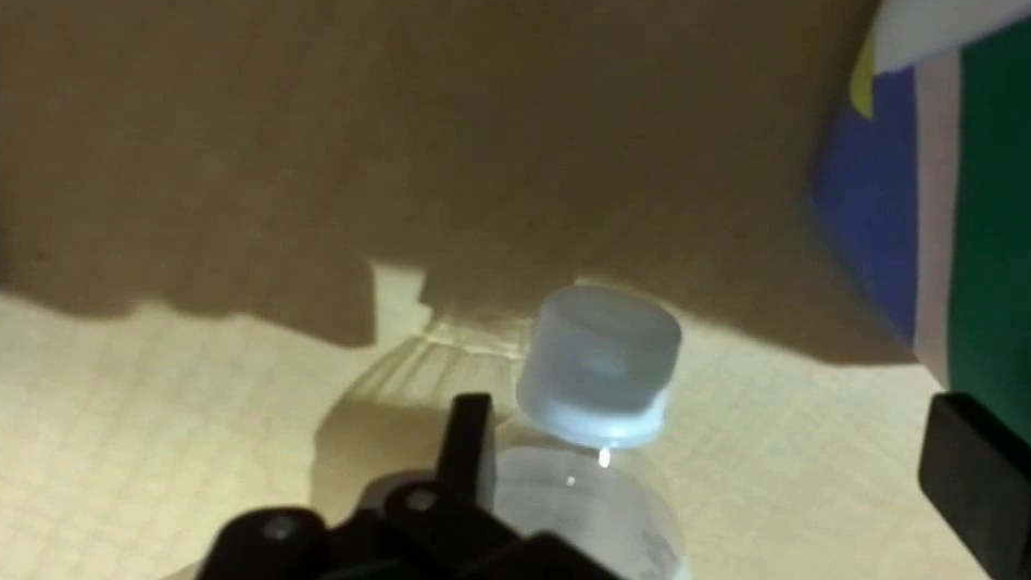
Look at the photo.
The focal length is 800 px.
**is the cap at (604, 349) thinner than 70 mm across
Return a boolean.**
True

**Camera distance of the cap at (604, 349)?**
I'd say 167 mm.

